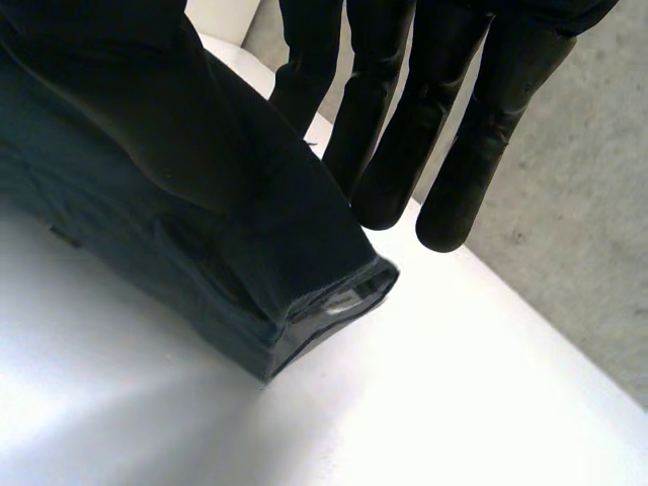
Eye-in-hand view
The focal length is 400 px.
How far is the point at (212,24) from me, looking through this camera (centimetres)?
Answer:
90 cm.
